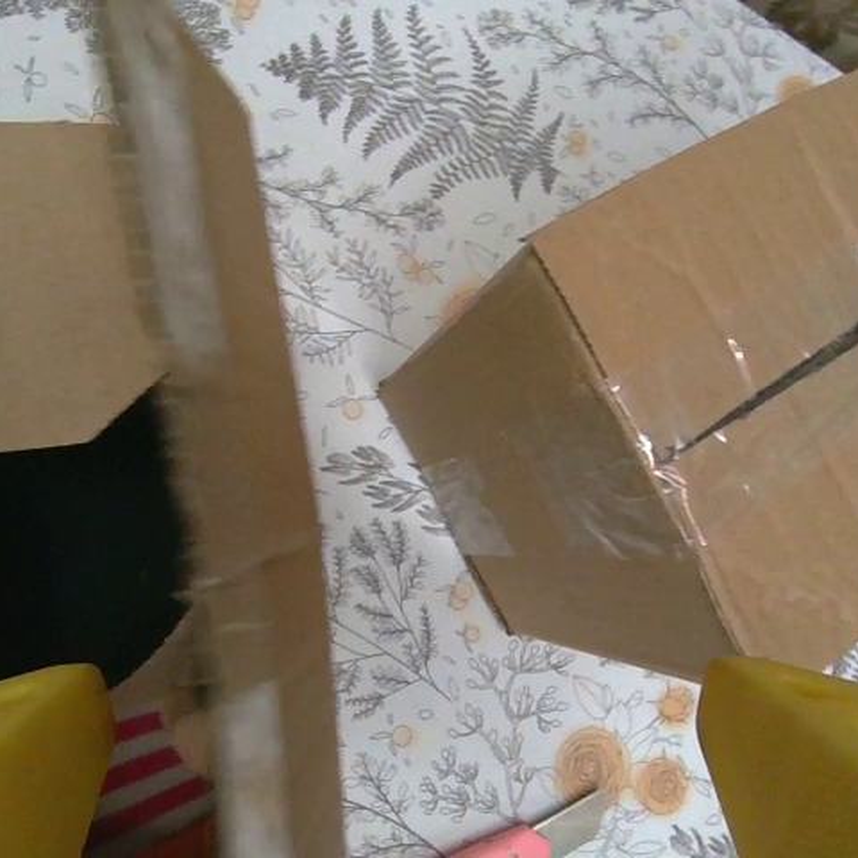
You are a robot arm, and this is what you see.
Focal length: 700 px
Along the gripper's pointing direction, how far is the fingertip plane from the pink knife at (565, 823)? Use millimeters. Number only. 145
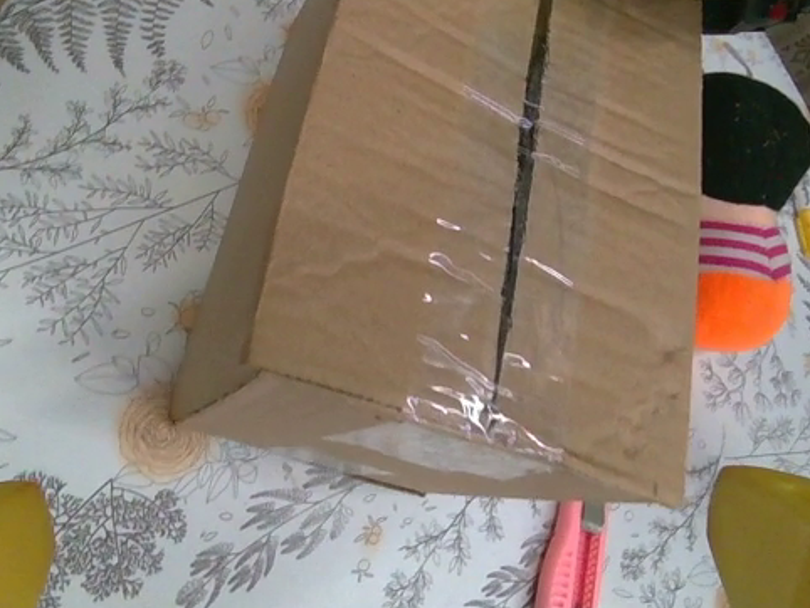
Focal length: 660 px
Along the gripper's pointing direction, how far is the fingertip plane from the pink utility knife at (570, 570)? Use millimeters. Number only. 168
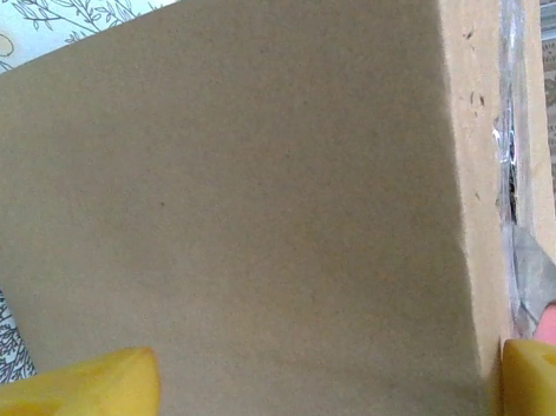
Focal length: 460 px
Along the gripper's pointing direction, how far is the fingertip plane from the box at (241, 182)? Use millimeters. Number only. 13
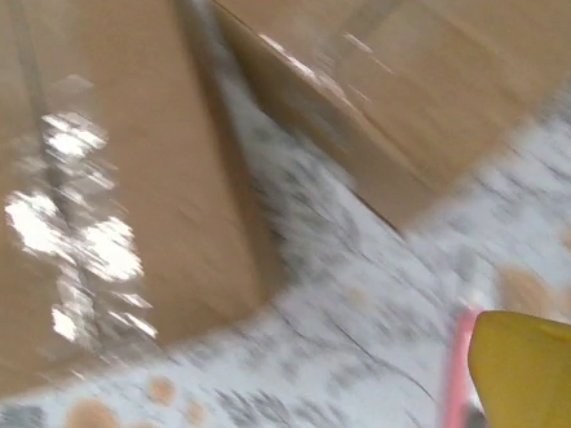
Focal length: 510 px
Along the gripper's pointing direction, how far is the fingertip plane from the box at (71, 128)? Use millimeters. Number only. 130
